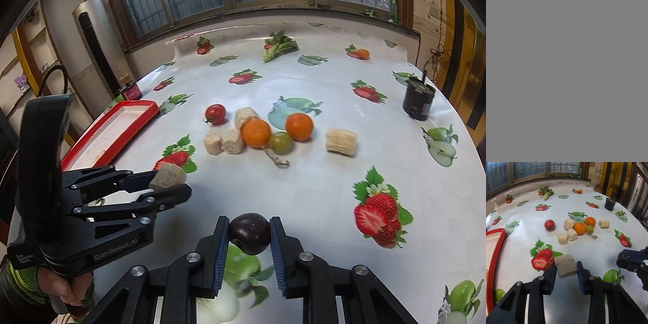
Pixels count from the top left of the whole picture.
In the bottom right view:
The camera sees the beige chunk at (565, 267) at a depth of 105 millimetres.
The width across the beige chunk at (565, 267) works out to 28 millimetres.
